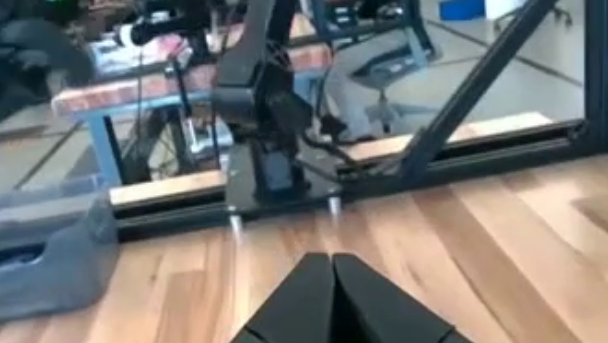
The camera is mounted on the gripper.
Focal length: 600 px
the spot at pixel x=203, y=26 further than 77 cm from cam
yes
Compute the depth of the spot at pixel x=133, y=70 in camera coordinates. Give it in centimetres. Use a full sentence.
The picture puts the spot at pixel x=133, y=70 at a depth of 172 cm.
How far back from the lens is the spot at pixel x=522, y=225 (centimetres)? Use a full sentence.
The picture puts the spot at pixel x=522, y=225 at a depth of 54 cm.
